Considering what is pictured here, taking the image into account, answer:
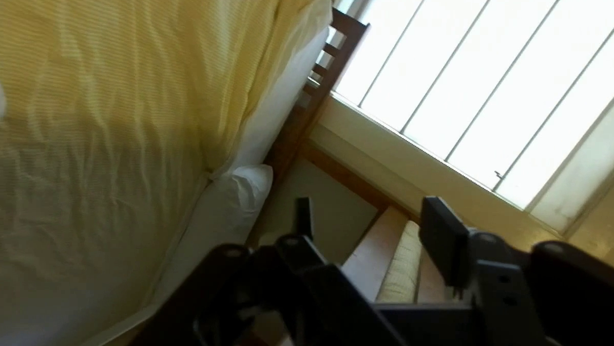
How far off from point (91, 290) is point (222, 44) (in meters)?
0.85

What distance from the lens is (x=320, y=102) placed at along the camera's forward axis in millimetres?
1784

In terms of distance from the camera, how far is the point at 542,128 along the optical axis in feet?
5.88

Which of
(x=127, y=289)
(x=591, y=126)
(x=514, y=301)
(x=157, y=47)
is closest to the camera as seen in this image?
(x=514, y=301)

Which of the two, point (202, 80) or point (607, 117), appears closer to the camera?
point (202, 80)

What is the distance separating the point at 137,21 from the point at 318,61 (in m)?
1.09

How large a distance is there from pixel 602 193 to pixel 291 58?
1.54 m

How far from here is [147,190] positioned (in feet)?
3.65

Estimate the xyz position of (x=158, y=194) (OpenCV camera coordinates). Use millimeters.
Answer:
(-467, 68, 1176)

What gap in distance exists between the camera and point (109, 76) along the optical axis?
0.77 metres

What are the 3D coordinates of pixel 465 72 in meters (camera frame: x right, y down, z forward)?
(0.761, -0.480, 1.817)

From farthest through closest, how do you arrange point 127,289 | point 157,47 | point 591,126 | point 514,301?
point 591,126 > point 127,289 > point 157,47 > point 514,301

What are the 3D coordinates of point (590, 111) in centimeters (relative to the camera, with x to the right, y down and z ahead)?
(128.6, -28.0, 173.2)

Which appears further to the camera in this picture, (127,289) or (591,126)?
(591,126)

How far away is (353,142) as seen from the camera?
6.326ft

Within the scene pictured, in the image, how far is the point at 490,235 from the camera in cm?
12.7

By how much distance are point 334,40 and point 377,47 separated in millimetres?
259

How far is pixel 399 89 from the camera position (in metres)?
1.90

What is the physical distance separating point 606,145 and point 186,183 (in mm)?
1818

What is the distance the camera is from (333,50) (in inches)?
68.70

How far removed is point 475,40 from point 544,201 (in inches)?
32.93

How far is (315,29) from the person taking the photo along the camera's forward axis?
51.48 inches

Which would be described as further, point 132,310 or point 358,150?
point 358,150
